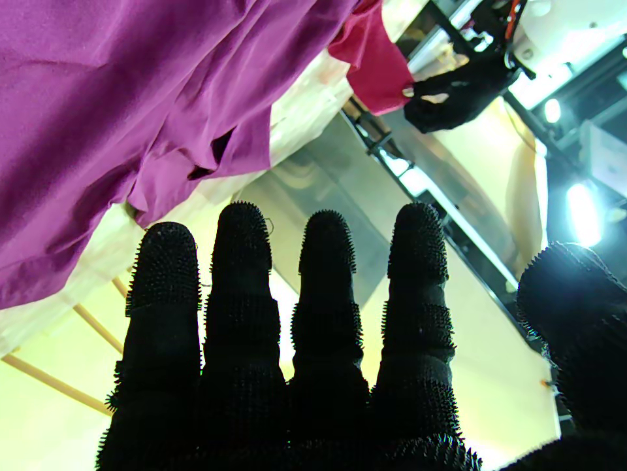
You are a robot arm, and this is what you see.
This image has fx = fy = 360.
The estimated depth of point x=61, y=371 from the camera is 49.8 centimeters.
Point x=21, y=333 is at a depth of 41.9 centimeters.
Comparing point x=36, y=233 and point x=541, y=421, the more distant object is point x=541, y=421.
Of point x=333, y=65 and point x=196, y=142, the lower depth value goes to point x=196, y=142.
